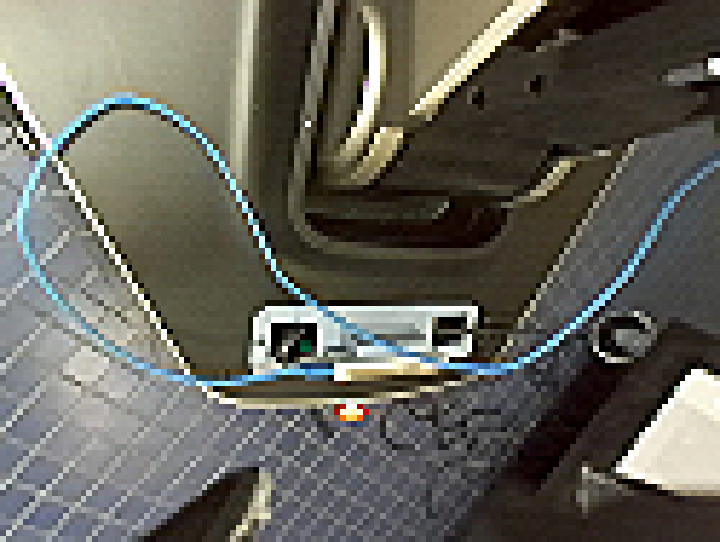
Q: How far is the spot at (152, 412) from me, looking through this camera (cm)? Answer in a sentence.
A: I'd estimate 74.1 cm.
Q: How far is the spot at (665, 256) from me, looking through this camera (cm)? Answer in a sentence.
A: I'd estimate 129.7 cm.
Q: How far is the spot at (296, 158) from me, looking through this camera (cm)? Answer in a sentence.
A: I'd estimate 33.8 cm.
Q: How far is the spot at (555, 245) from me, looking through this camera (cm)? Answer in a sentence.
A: I'd estimate 53.2 cm.
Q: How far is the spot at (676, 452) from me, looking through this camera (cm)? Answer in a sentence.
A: I'd estimate 97.9 cm.
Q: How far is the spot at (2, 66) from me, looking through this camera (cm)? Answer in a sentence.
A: I'd estimate 27.2 cm.
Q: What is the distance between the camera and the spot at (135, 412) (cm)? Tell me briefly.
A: 72.7 cm or so.
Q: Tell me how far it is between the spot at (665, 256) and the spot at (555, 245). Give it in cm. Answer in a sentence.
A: It comes to 94.0 cm.
